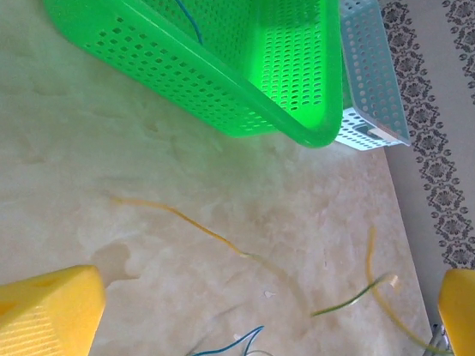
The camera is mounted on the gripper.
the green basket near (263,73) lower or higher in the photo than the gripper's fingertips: Higher.
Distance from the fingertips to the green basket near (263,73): 31.2 centimeters.
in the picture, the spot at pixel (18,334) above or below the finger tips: Below.
